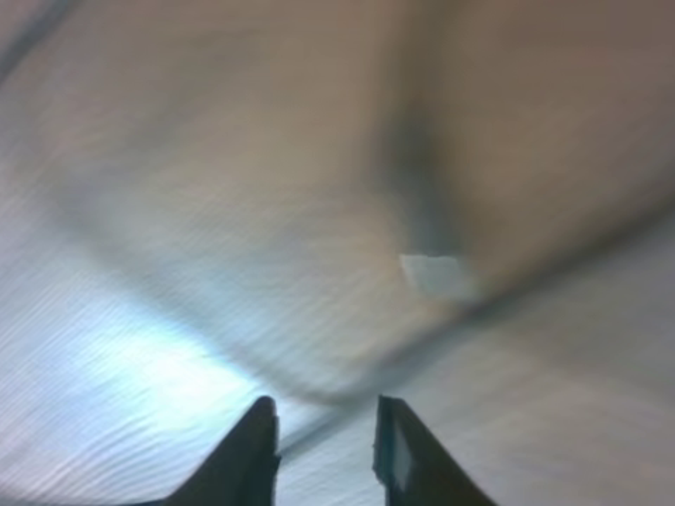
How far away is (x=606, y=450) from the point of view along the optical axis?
123 millimetres

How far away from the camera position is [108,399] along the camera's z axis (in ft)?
0.572

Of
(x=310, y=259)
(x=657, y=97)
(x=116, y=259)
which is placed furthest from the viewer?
(x=116, y=259)

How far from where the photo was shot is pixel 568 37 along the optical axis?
4.54 inches

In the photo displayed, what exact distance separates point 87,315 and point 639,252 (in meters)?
0.183

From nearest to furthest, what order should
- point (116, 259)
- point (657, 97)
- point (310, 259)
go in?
1. point (657, 97)
2. point (310, 259)
3. point (116, 259)

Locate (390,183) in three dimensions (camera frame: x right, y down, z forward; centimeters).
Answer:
(1.5, -2.0, 13.3)

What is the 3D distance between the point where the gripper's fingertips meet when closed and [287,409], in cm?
6.1

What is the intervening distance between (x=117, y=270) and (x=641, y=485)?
177 millimetres

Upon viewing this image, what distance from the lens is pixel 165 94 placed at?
0.153m

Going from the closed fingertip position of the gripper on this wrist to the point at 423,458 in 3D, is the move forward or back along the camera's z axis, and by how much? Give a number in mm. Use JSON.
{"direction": "back", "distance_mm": 29}

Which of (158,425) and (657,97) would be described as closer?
(657,97)

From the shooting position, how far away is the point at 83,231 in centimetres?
16.9

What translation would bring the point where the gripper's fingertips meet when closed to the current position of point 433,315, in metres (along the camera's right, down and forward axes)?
(0.029, -0.016, 0.038)

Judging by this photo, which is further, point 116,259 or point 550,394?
point 116,259

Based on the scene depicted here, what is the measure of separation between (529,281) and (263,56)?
103 mm

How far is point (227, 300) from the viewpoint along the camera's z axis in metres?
0.153

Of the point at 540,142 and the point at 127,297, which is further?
the point at 127,297

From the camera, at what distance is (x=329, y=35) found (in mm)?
134

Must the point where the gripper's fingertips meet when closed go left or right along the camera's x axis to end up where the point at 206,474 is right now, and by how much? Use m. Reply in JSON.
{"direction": "left", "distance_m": 0.017}

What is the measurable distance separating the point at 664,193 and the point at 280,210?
0.104 metres

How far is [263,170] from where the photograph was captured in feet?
0.475

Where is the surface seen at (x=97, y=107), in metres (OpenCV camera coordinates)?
(-0.086, -0.052, 0.162)

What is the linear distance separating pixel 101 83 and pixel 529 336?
6.44 inches

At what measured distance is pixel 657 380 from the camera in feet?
0.386

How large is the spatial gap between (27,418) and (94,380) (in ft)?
0.144

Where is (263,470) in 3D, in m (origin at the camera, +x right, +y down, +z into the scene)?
(-0.012, 0.036, 0.075)
